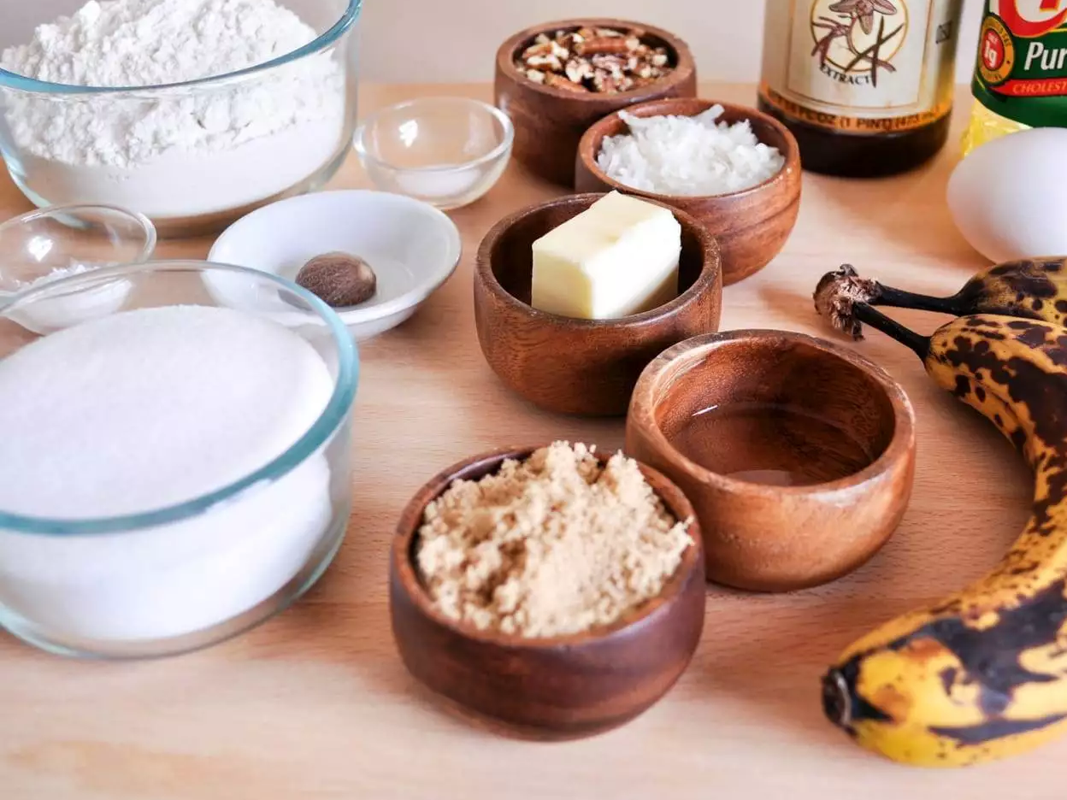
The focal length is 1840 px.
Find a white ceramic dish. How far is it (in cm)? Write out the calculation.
Pixel: (357, 232)
Opposite edges: (223, 232), (456, 261)
Size in the image = √((456 − 223)² + (261 − 232)²) = 235 px
Physical size ≈ 7.8 cm
Distance = focal length × physical size / size in the image = 1840 × 7.8 / 235 = 61.1 cm
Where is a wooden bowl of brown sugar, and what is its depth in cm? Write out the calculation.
Pixel: (557, 662)
Opposite edges: (390, 615), (691, 654)
Size in the image = √((691 − 390)² + (654 − 615)²) = 304 px
Physical size ≈ 7.2 cm
Distance = focal length × physical size / size in the image = 1840 × 7.2 / 304 = 43.6 cm
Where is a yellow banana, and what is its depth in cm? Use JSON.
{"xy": [1057, 567], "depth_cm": 46.0}
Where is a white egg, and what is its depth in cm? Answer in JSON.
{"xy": [1046, 197], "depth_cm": 60.6}
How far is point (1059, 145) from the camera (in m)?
0.610
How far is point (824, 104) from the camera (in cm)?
68.3
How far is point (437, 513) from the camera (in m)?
0.460
